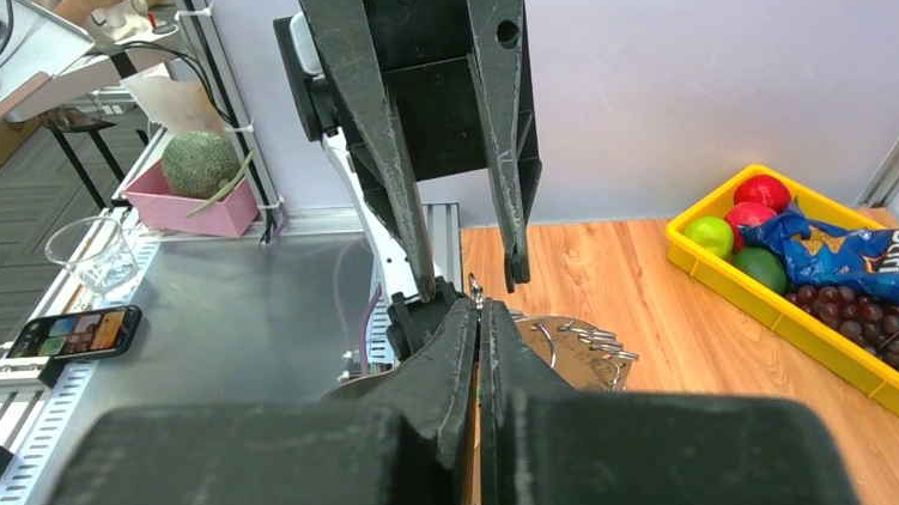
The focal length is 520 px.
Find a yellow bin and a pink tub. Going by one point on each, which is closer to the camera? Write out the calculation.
Yellow bin: at (891, 389), depth ≈ 57.2 cm
Pink tub: at (224, 219), depth ≈ 77.2 cm
Comparison: 57.2 < 77.2
Closer to the camera: yellow bin
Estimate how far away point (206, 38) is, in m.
0.612
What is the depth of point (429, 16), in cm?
18.3
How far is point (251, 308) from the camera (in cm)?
70.8
